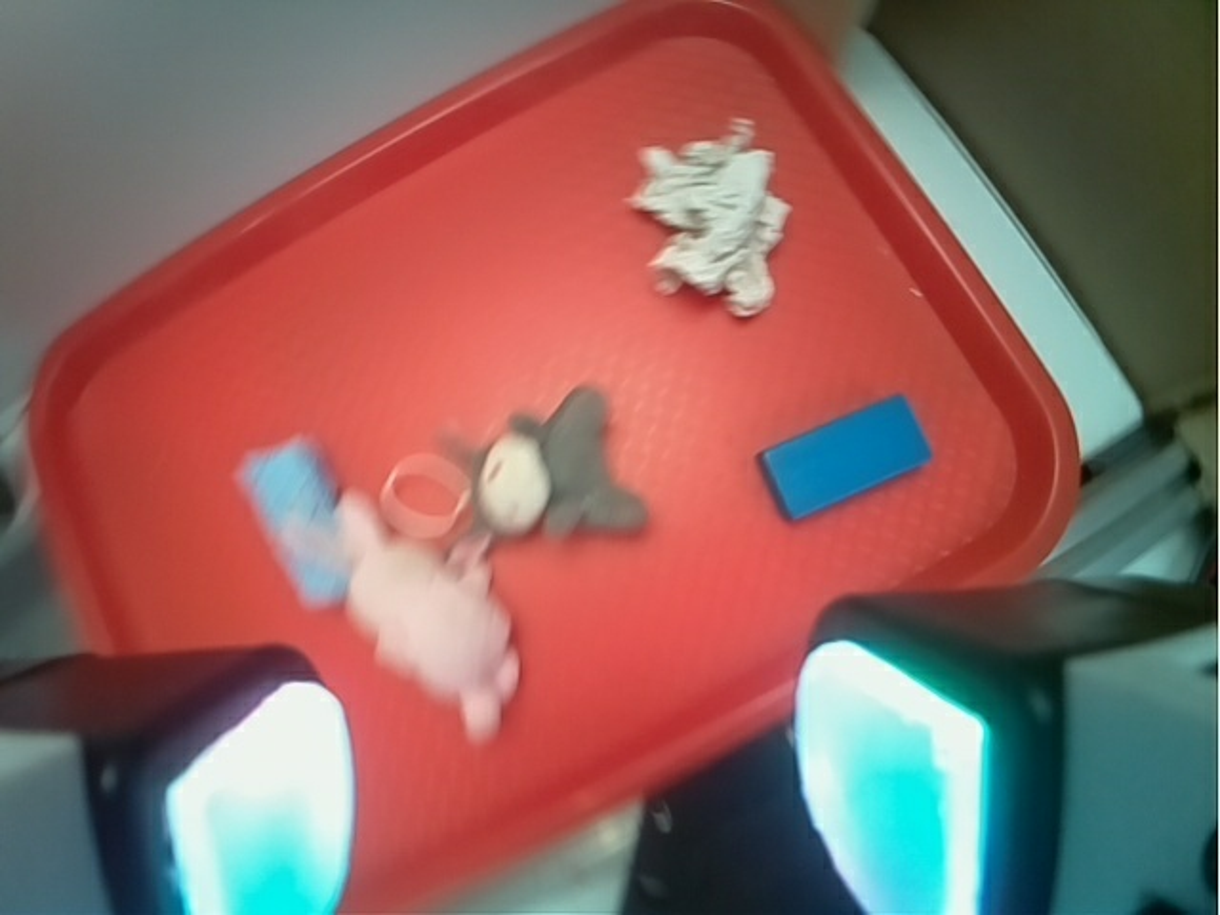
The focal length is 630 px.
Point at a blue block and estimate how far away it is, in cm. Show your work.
Position in the image: (858, 452)
Edges: (772, 489), (918, 426)
Apparent size = sqrt((918 - 772)**2 + (489 - 426)**2) = 159 px
Actual size ~ 6.4 cm
Depth = focal length * actual size / apparent size = 630 * 6.4 / 159 = 25.4 cm
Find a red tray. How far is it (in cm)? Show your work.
Position in the image: (450, 275)
Edges: (352, 146), (715, 753)
Apparent size = sqrt((715 - 352)**2 + (753 - 146)**2) = 707 px
Actual size ~ 30.9 cm
Depth = focal length * actual size / apparent size = 630 * 30.9 / 707 = 27.5 cm
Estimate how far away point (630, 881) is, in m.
0.240
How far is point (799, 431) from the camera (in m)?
0.260
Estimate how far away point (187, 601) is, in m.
0.274
